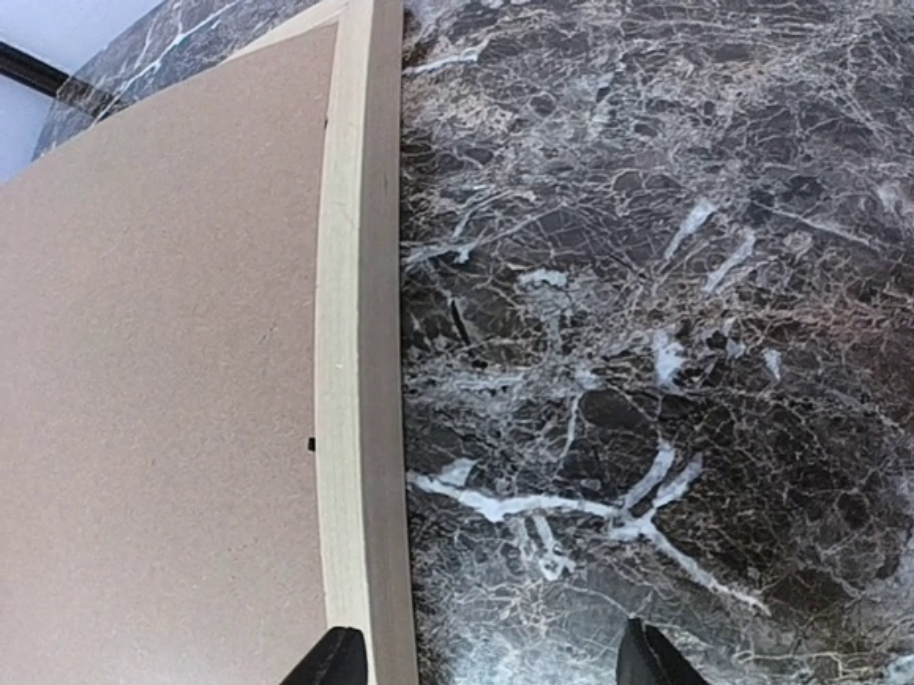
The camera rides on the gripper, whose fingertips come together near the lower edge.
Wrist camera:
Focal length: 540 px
How much does the wrist need to advance for the fingertips to be even with the frame rail at x=365, y=314 (centimeters)? Answer: 10.0 cm.
gripper axis vs the frame rail at x=365, y=314: inside 3 cm? Answer yes or no. Answer: No.
